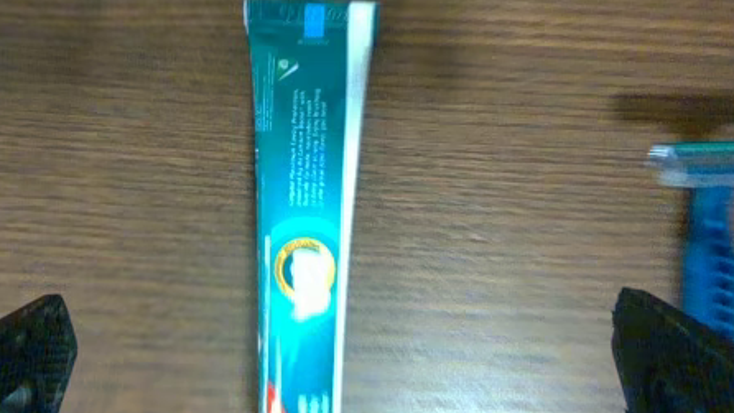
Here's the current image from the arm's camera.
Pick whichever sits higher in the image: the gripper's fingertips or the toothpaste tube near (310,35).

The toothpaste tube near (310,35)

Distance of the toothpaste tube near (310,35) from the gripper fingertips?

Around 74 millimetres

